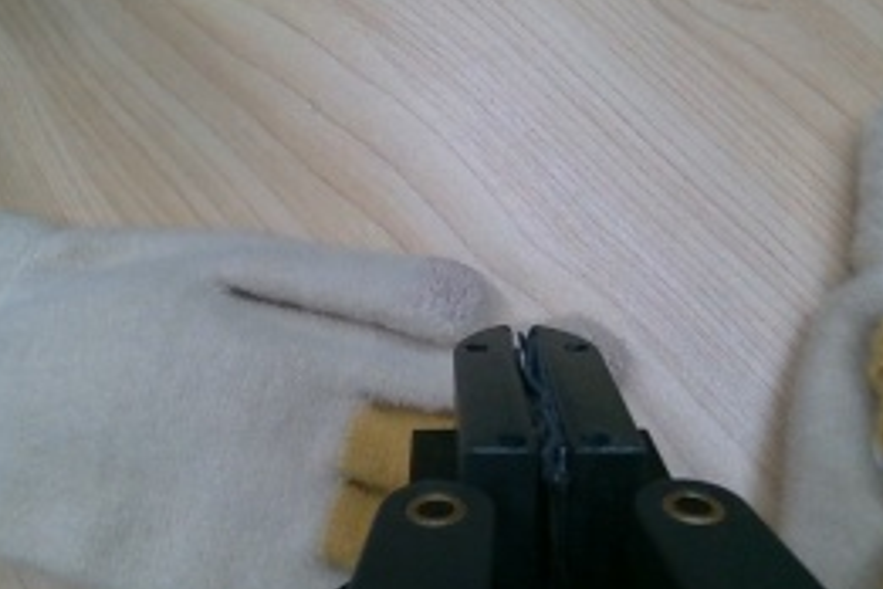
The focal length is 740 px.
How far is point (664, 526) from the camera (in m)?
0.07
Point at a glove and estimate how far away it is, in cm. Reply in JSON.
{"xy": [79, 394], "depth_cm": 15.9}
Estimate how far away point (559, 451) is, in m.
0.08
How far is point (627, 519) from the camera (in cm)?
7.7
